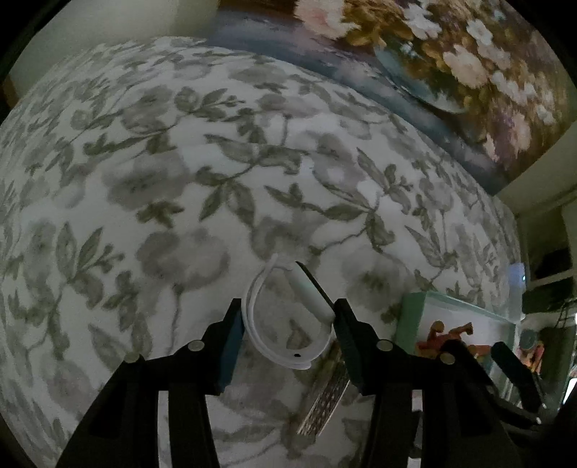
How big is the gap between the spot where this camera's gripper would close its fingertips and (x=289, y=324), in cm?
2.7

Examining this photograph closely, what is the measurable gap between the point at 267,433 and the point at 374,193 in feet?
0.752

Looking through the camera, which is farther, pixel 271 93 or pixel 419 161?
pixel 419 161

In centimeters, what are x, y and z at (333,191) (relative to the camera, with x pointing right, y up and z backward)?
(3.9, 4.8, -18.5)

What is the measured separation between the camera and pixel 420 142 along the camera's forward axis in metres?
0.257

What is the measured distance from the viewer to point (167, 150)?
156 millimetres

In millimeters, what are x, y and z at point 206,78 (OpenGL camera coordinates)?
(-95, 197, -190)

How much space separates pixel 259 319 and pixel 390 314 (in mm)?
112

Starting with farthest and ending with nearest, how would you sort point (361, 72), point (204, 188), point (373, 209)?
point (361, 72) → point (373, 209) → point (204, 188)

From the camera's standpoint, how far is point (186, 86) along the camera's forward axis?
7.12 inches

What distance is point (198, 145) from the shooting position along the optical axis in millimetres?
162

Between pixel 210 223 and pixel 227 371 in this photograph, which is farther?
pixel 210 223

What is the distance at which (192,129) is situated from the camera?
0.550ft

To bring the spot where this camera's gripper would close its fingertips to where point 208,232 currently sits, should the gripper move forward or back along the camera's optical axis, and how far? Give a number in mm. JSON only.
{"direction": "forward", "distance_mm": 20}

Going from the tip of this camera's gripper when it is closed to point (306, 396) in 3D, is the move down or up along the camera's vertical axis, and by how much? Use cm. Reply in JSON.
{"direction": "down", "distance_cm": 7.7}

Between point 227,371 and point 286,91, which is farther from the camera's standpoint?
point 286,91

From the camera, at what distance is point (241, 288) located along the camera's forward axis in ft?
0.482

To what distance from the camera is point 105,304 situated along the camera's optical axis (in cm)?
11.6

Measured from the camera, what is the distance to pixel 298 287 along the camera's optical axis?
4.24 inches

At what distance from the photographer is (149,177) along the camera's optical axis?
146 millimetres

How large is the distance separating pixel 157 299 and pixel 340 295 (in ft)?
0.438

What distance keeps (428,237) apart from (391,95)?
21.1 cm

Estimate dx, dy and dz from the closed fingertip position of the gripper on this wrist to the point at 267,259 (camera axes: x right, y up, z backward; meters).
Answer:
(-0.014, 0.026, -0.026)

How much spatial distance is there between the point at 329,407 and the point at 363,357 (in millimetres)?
91

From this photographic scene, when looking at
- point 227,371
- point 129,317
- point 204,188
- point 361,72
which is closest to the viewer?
point 227,371

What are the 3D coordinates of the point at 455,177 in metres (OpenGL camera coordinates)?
(0.265, 0.110, -0.264)

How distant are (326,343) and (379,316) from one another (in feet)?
0.252
